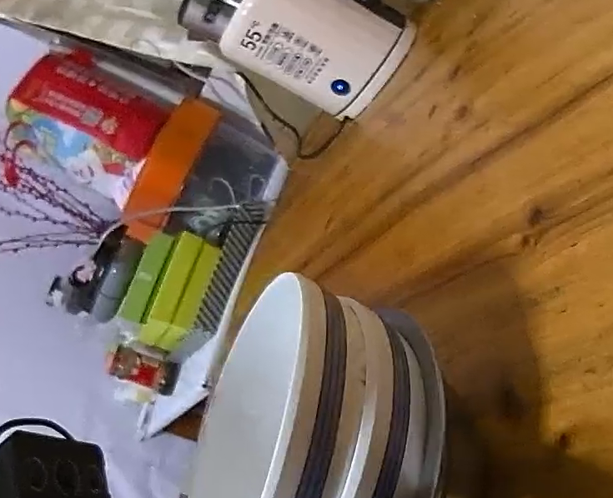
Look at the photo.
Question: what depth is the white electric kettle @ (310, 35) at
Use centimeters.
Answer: I'd say 51.0 centimeters.

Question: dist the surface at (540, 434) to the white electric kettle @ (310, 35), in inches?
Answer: I'd say 18.6 inches.

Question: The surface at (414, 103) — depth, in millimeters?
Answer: It's roughly 405 millimeters from the lens.

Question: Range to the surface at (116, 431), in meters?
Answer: Its depth is about 1.262 meters.

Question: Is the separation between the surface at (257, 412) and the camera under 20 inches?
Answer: yes

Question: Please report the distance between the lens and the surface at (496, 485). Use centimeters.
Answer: It's 14.3 centimeters away.

